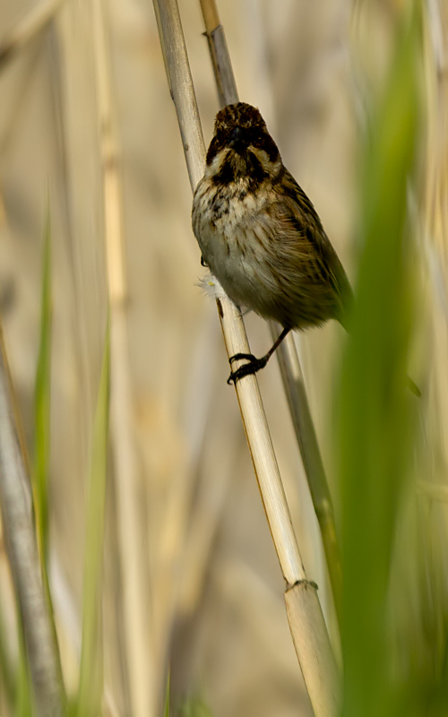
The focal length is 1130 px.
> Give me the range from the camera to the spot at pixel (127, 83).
roughly 484 mm
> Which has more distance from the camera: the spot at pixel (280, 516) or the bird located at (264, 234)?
the bird located at (264, 234)
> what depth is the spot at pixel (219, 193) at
roughly 393 mm
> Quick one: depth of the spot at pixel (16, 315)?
roughly 464 mm
